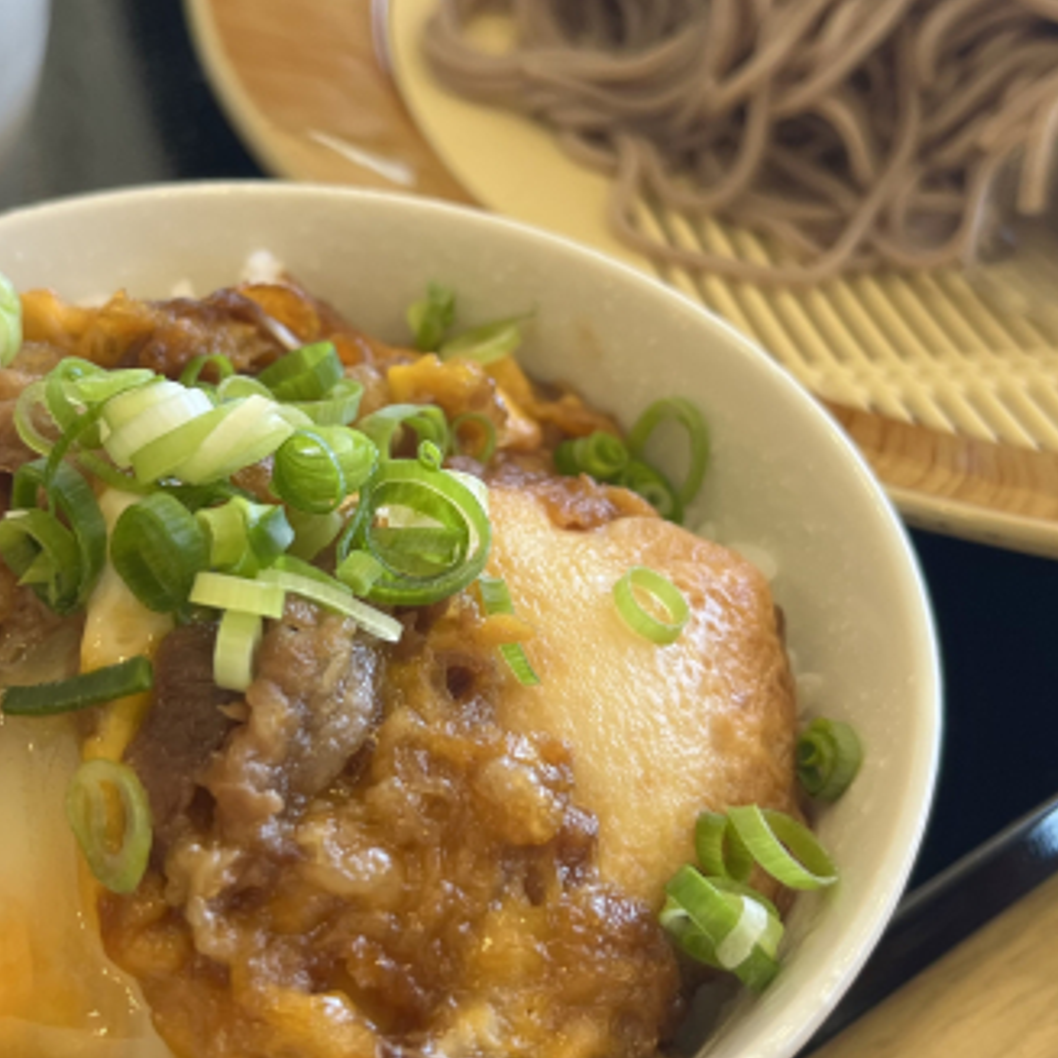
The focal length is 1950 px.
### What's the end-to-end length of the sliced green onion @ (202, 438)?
0.6 in, roughly.

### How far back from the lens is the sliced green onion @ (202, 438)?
It's 6.4 in away.

